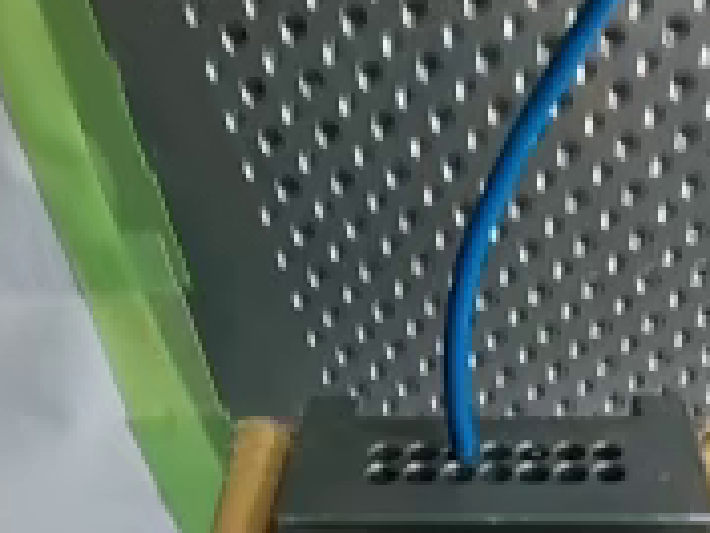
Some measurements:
distance from camera to the point at 308,300?
~0.464 metres
For the log: distance between the point at 268,385 and the point at 647,199?
~0.173 metres
I'd like to know the distance between the point at 308,300 and the point at 139,179.
~0.076 metres
Please report the distance between the lens and the point at 139,179.
~0.440 metres
Which one's nearer, the point at 14,421 or the point at 647,199?
the point at 647,199
Distance of the point at 623,401 from the lens?
~0.474 metres
Could you estimate how far the point at 280,389 is from the camera?
~0.495 metres
